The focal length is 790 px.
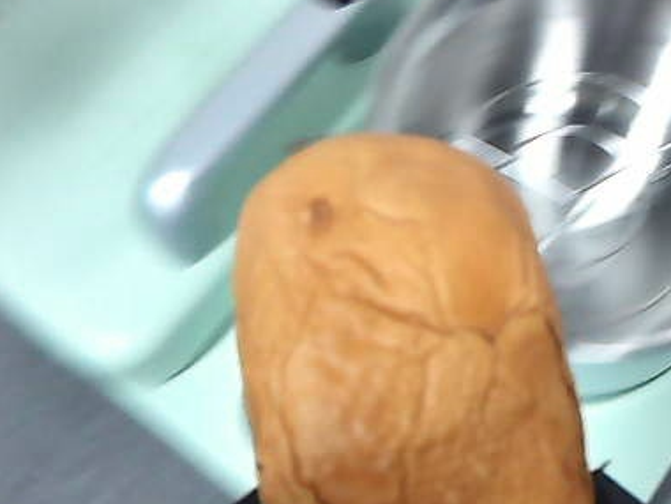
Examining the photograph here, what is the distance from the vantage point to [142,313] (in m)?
0.318

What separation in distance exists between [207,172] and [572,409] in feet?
0.706

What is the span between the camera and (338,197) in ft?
0.349

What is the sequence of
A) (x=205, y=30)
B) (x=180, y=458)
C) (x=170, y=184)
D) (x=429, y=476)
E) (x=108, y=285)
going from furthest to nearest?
(x=180, y=458)
(x=205, y=30)
(x=108, y=285)
(x=170, y=184)
(x=429, y=476)

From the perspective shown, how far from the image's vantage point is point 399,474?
9.2 cm

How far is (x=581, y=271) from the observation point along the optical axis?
289 millimetres

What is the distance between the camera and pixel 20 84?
1.189 ft

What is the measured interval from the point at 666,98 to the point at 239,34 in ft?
0.584

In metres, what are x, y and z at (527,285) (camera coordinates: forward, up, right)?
(0.102, -0.004, 0.025)

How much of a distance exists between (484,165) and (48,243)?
25.6 cm

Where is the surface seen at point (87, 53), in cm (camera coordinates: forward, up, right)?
(36.2, 8.3, -10.4)

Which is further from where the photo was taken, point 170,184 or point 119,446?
point 119,446

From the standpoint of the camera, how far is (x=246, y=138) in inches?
11.80

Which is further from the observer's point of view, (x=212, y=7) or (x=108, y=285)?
(x=212, y=7)

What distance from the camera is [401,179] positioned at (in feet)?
0.352

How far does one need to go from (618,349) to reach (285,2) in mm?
210

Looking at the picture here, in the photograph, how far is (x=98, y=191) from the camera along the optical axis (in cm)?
33.8

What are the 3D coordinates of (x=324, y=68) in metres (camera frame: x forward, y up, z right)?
(0.337, 0.075, -0.004)

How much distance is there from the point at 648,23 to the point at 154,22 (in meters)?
0.205

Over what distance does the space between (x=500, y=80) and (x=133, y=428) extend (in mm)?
235

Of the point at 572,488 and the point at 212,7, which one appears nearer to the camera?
the point at 572,488

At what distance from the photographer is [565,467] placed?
96 mm

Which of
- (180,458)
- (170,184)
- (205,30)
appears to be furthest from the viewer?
(180,458)
